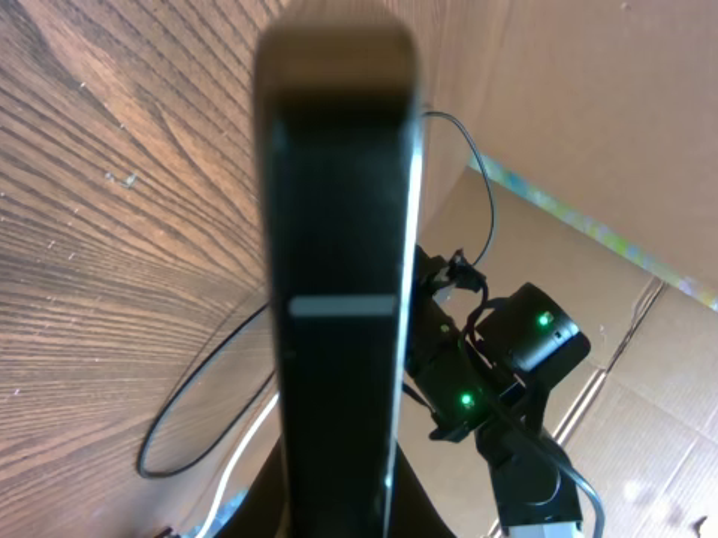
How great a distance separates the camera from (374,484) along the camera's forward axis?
0.201 feet

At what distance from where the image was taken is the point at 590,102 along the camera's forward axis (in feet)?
2.117

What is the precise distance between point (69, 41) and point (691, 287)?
109.2cm

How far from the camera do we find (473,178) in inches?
41.27

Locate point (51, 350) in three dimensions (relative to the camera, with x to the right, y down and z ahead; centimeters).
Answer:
(-13.6, 3.6, 21.0)

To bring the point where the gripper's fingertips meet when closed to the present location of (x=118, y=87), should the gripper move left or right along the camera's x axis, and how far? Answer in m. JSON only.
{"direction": "left", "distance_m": 0.079}

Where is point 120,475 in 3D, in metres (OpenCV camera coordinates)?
(-0.180, 0.156, 0.359)

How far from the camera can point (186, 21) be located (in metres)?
0.173

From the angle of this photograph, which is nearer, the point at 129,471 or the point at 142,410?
the point at 142,410

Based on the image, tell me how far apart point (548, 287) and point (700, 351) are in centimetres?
29.8

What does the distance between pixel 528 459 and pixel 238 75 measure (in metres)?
0.313

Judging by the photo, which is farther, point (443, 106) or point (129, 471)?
point (443, 106)

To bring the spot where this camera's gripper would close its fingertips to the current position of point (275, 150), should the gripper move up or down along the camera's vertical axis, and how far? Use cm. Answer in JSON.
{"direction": "up", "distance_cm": 4.4}

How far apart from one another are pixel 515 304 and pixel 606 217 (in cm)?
62.7

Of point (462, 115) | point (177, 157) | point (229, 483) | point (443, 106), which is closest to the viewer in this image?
point (177, 157)

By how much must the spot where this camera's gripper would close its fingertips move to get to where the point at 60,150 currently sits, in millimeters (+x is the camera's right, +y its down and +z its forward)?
(-96, -73, 63)

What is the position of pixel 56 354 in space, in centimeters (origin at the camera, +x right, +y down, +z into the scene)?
(-13.8, 3.9, 21.5)

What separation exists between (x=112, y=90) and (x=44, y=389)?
14.5 centimetres

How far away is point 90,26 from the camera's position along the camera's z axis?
143mm

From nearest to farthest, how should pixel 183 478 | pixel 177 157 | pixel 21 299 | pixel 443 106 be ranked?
1. pixel 21 299
2. pixel 177 157
3. pixel 183 478
4. pixel 443 106

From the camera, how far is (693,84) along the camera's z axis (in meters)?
0.526

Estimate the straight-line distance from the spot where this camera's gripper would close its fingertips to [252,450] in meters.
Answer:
0.725

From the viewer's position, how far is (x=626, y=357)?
94.9 centimetres

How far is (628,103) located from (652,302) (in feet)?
1.656

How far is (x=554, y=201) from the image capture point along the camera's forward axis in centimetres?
96.8

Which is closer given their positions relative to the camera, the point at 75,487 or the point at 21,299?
the point at 21,299

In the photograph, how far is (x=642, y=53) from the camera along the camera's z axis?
527mm
